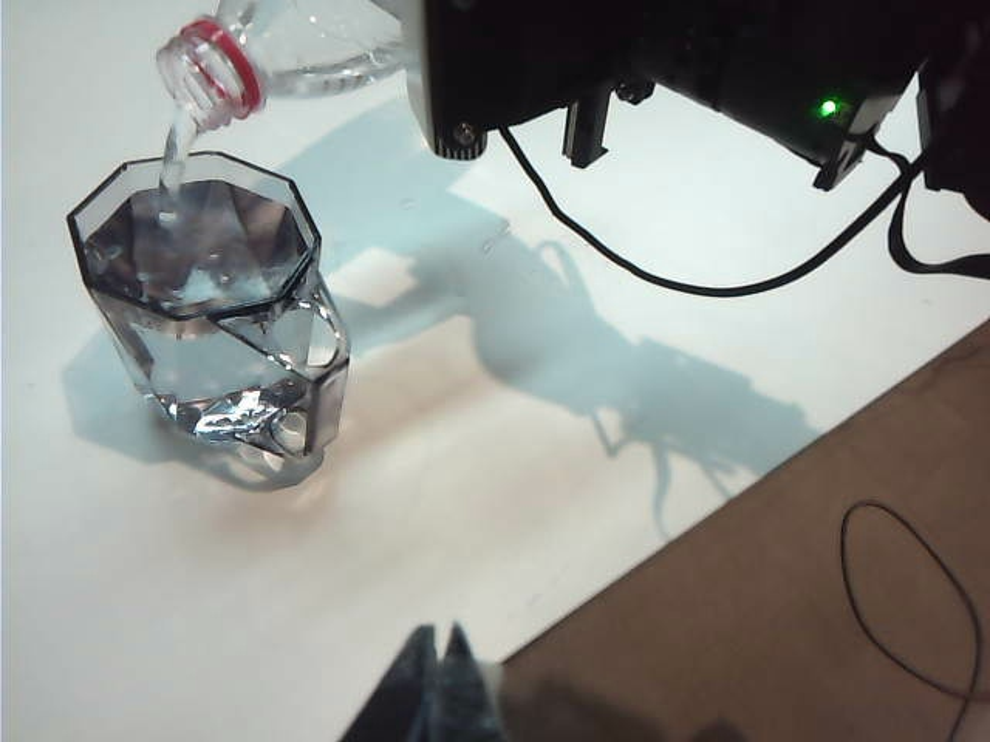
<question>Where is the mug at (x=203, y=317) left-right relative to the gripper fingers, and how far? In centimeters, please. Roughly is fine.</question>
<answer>left 9 cm</answer>
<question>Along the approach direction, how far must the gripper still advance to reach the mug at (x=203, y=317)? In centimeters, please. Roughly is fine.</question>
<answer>approximately 14 cm</answer>
